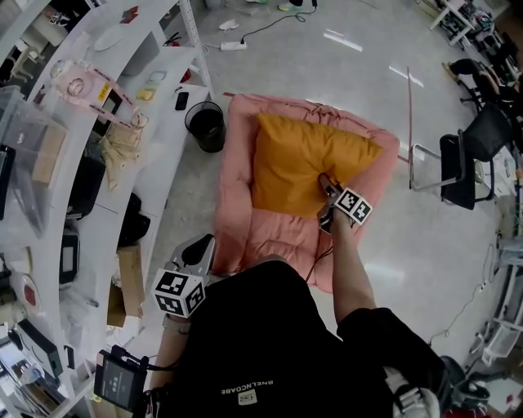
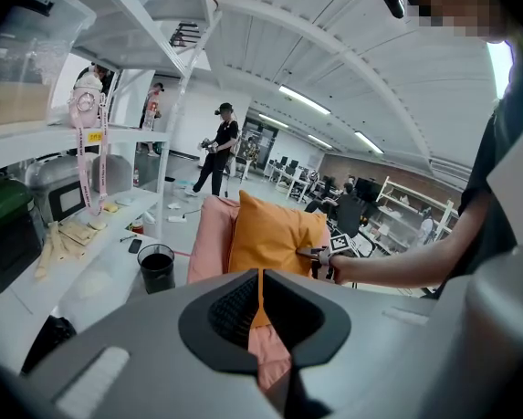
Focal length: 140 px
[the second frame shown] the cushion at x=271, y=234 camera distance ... 0.44 m.
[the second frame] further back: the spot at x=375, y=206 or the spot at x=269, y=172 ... The spot at x=269, y=172.
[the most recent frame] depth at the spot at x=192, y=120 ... 3.48 m.
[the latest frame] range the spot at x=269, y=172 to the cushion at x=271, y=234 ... 4.88 m.
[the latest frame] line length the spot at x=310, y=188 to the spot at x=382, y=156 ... 2.79 m.
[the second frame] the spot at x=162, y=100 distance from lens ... 2.89 m.
